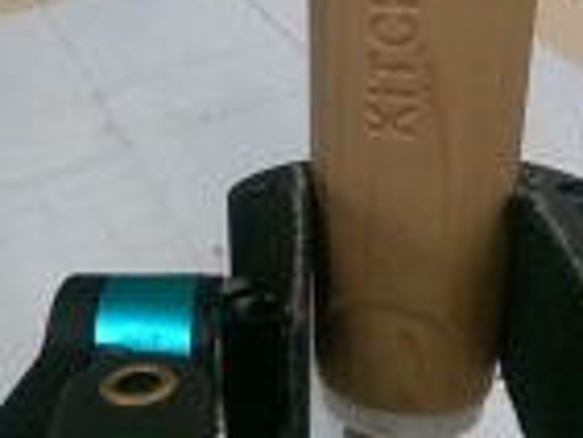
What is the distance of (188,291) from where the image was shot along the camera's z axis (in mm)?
81

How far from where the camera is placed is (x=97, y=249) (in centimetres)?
43.2

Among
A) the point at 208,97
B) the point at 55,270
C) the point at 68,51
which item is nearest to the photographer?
the point at 55,270

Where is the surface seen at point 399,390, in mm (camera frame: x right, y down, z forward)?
(12, 19, 100)

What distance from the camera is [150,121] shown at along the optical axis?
515 mm

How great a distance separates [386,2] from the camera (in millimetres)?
88

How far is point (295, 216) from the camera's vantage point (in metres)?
0.091

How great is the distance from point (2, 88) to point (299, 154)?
20.4cm

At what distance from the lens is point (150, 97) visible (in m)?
0.536

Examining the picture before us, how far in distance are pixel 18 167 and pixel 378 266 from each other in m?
0.426

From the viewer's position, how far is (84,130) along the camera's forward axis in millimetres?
513

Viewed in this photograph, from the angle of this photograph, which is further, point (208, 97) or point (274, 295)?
point (208, 97)

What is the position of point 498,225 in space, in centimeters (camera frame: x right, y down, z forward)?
(2.3, 0.1, 9.8)

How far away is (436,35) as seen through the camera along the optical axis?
0.088m

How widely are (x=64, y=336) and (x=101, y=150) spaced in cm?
42.9

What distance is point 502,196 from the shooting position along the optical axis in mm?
97

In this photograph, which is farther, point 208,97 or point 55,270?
point 208,97

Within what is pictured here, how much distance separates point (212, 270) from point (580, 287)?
1.125 feet

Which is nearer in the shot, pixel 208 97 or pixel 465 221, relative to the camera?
pixel 465 221

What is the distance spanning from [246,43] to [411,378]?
0.498 meters

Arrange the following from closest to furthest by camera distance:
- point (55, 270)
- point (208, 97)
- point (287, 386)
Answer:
point (287, 386), point (55, 270), point (208, 97)

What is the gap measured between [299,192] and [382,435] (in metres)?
0.028

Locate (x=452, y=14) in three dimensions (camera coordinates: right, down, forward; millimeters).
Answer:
(16, -20, 87)
